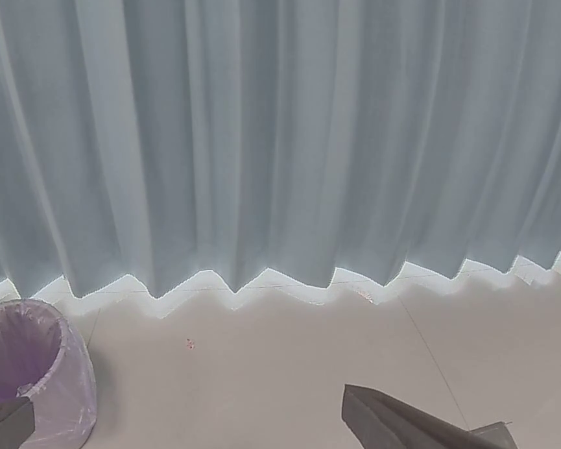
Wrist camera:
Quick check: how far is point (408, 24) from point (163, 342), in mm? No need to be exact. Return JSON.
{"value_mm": 840}
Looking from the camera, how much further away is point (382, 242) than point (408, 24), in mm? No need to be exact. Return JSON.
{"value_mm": 272}
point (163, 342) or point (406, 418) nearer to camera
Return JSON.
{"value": "point (406, 418)"}
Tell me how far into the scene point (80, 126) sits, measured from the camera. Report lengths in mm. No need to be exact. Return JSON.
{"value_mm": 600}
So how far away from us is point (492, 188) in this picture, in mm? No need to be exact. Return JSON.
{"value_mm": 818}
